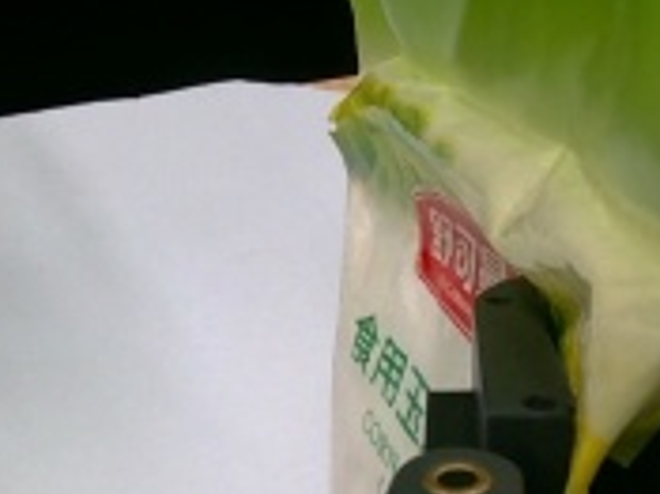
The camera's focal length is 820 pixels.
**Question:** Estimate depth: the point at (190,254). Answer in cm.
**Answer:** In this image, the depth of the point at (190,254) is roughly 48.4 cm.

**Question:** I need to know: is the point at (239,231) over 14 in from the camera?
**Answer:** Yes.

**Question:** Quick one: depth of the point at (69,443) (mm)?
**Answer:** The point at (69,443) has a depth from the camera of 375 mm.

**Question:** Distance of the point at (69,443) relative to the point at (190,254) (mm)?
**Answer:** The distance of the point at (190,254) from the point at (69,443) is about 140 mm.

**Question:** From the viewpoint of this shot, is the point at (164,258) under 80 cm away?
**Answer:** Yes.

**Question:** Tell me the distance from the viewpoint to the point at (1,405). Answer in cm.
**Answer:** The estimated depth of the point at (1,405) from the camera is 39.3 cm.

